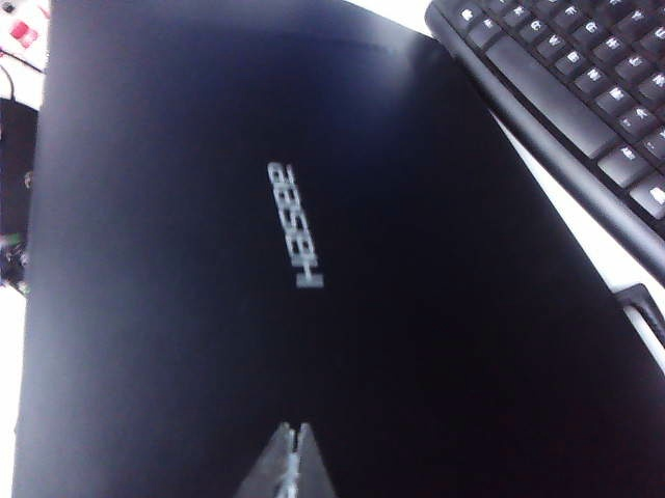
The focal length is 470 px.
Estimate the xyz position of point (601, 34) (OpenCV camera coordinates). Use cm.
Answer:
(15.7, -12.7, 28.2)

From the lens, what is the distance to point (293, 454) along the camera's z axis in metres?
0.086

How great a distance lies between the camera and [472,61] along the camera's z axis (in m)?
0.328

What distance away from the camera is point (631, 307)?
0.755ft

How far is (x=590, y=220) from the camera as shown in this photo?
259 mm

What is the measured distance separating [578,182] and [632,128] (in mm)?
38

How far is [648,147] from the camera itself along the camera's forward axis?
0.248 metres

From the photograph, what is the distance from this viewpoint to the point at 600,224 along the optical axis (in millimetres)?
256

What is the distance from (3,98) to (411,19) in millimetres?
308

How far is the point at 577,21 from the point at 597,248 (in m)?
0.147

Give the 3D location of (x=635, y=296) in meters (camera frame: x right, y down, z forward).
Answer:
(0.144, 0.024, 0.231)

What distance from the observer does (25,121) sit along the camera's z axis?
20.8cm

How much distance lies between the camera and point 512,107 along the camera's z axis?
0.979 ft

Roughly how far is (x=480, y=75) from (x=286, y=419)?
282mm

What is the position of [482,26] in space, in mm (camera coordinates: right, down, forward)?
(100, -154, 329)

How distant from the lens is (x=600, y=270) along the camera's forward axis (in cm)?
24.5
